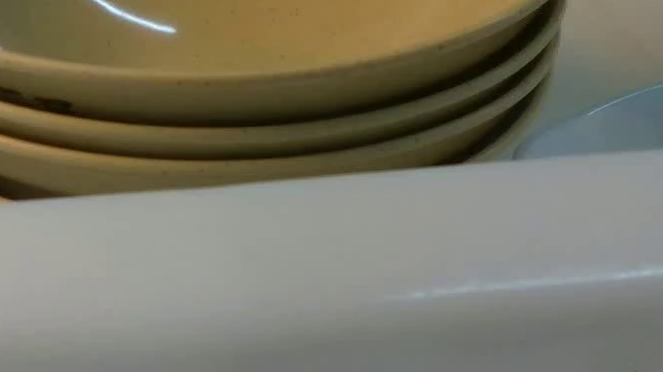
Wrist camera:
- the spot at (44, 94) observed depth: 20.2cm
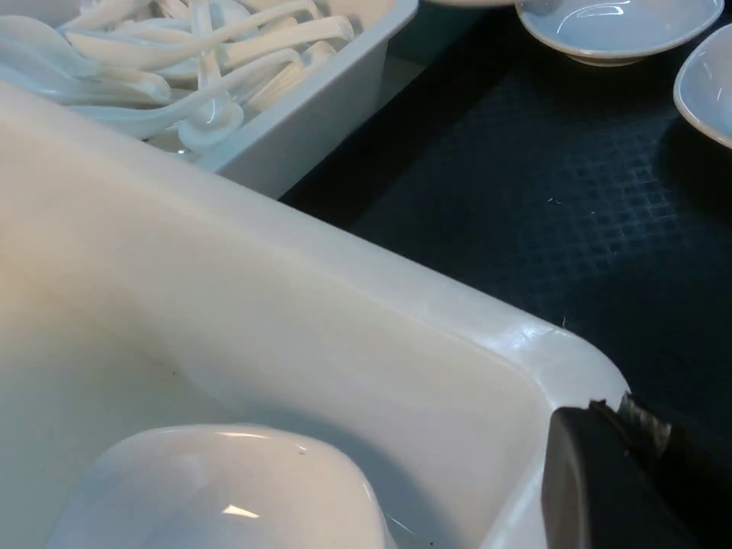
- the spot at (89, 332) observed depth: 39.0cm
